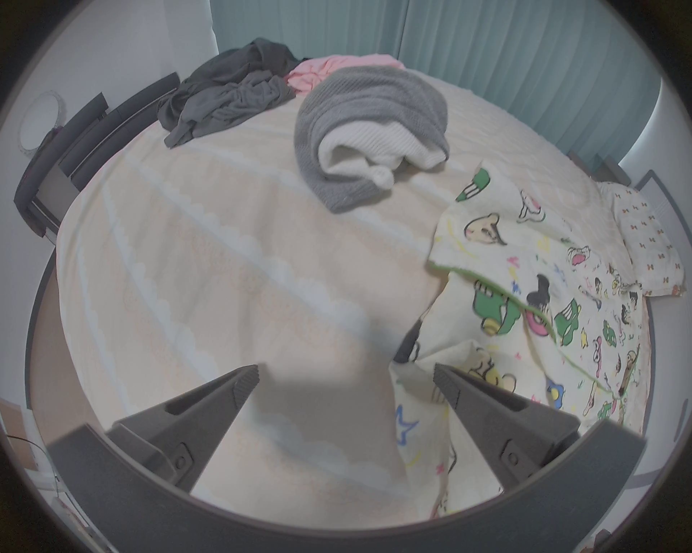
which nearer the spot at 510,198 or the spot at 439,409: The spot at 439,409.
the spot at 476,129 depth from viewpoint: 0.276 m.
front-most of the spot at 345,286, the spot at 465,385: The spot at 465,385.
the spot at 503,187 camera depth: 0.113 m.
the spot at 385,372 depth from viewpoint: 0.101 m.
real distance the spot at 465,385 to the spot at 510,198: 0.150 m.
